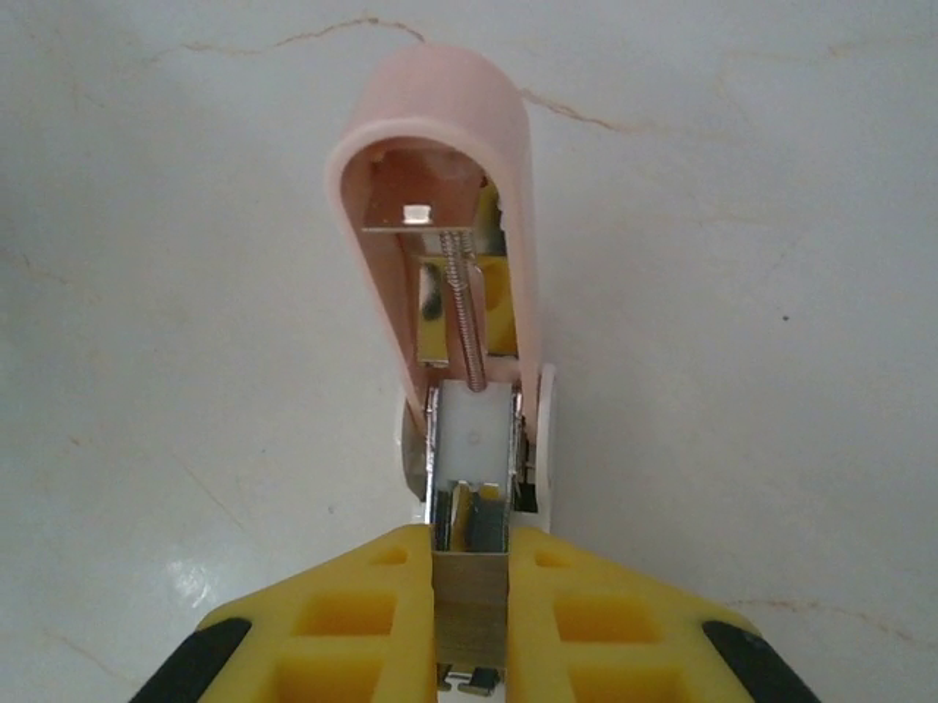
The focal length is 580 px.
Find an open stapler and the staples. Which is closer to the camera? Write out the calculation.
Open stapler: pixel (441, 192), depth: about 6.5 cm
Staples: pixel (469, 617), depth: about 8.8 cm
Comparison: 6.5 < 8.8
Closer to the camera: open stapler
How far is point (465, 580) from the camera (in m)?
0.087
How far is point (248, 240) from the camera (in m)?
0.141
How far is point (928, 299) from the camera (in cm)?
11.1
